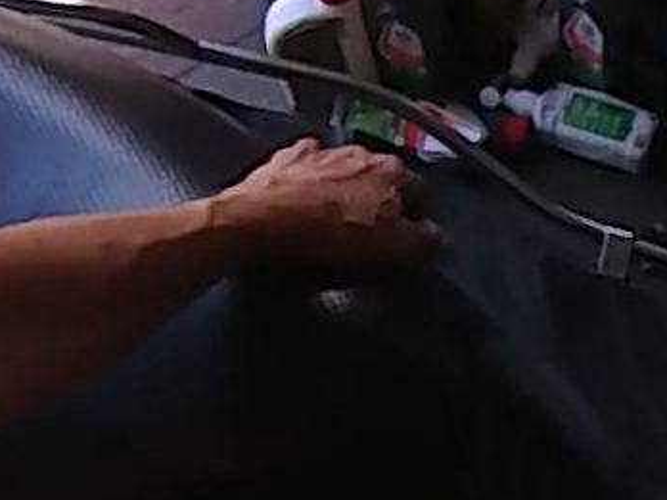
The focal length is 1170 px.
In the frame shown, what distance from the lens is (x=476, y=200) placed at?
0.98m

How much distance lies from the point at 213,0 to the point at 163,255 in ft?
3.78

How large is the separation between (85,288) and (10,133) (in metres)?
0.25

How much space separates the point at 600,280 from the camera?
982mm

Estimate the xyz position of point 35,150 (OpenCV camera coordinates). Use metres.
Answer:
(-0.159, -0.055, 0.679)

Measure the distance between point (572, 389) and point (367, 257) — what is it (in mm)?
405

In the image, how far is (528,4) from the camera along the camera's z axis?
1461 millimetres

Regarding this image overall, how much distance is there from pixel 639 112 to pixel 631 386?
0.52 meters

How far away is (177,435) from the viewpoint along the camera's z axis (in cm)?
62.0

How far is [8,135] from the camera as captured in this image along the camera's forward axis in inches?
26.90

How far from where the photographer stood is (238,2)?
158.5 centimetres

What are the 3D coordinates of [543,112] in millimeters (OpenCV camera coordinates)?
(256, -168, 1404)

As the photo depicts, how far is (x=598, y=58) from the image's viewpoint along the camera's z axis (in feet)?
4.43

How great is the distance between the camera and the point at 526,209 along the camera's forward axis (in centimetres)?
99.3

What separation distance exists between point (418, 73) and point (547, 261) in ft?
1.62

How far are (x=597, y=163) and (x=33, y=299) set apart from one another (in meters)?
1.07

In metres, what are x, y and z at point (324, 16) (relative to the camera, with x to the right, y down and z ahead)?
(-0.007, -0.267, 1.348)

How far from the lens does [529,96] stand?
1.42 metres
